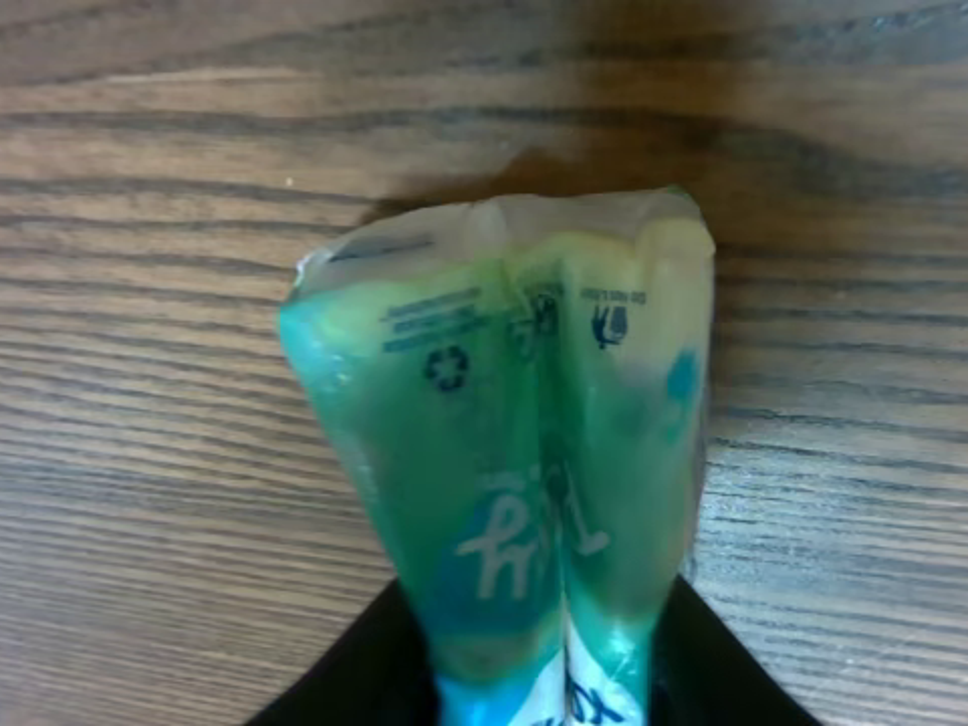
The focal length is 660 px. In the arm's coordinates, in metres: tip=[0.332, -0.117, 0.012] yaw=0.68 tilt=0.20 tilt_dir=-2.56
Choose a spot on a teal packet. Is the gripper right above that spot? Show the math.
Teal packet: at (495, 321)
Going straight down, the gripper lands at: (534, 595)
Offset right in the image ≈ -0.004 m
Offset up in the image ≈ 0.044 m
Image right, in the arm's axes = (cos(yaw), sin(yaw)) = (cos(0.68), sin(0.68)) = (0.778, 0.629)
Image up, in the arm's axes = (-sin(yaw), cos(yaw)) = (-0.629, 0.778)
Move = offset right · image right + offset up · image up = -0.004 · (0.778, 0.629) + 0.044 · (-0.629, 0.778) = (-0.031, 0.032) m
New position = tip + move = (0.332, -0.117) + (-0.031, 0.032) = (0.301, -0.085) m
Distance to move = √((-0.031)² + 0.032²) = 0.045 m
Lined up (within 0.02 m)? 0.045 ≥ 0.02, so no
